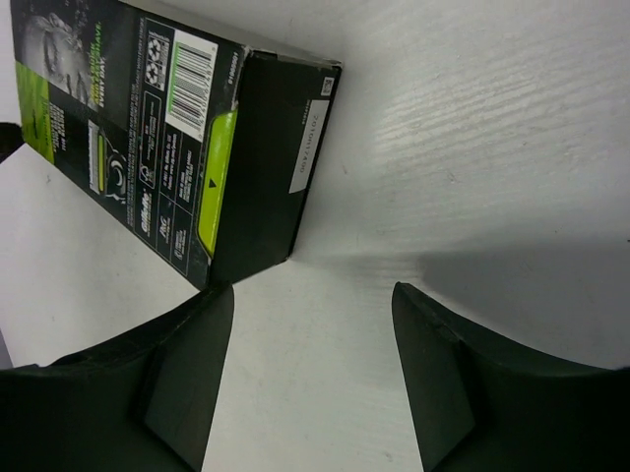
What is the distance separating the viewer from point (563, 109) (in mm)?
115

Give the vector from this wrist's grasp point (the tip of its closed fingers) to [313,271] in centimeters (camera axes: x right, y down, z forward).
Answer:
(0.3, 0.0, 4.2)

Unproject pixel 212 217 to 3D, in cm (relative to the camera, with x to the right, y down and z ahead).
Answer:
(-3.7, -0.6, 14.2)

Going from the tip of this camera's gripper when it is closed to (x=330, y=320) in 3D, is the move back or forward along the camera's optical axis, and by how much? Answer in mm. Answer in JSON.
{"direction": "forward", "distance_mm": 42}

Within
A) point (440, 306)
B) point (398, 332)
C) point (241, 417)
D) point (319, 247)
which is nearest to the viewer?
point (440, 306)

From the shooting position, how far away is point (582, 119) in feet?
0.37

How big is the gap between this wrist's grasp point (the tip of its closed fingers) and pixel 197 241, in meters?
0.04

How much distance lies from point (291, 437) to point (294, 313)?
85mm

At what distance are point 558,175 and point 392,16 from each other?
0.08m

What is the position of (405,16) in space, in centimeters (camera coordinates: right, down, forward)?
(3.3, -7.8, 13.7)

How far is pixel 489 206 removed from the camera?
0.13 metres

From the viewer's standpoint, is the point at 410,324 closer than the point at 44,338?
Yes

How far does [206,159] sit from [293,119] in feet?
0.12

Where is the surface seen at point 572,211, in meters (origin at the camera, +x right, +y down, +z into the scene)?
(0.081, -0.007, 0.120)

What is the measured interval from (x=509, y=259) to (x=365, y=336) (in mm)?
75

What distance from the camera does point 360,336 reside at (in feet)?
0.60

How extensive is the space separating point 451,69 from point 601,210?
0.215ft

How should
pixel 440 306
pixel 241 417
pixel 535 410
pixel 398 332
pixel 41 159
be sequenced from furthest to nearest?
1. pixel 41 159
2. pixel 241 417
3. pixel 398 332
4. pixel 440 306
5. pixel 535 410

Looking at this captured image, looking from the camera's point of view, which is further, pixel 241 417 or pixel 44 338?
pixel 44 338

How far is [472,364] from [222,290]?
91 millimetres

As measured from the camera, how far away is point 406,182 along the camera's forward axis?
151 mm

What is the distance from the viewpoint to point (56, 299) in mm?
435

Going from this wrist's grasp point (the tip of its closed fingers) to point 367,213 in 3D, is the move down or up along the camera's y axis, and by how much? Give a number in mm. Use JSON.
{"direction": "up", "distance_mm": 28}

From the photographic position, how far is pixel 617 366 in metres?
0.12

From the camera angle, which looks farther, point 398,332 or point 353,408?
point 353,408

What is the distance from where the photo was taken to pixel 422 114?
141 mm

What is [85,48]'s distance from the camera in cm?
16.7
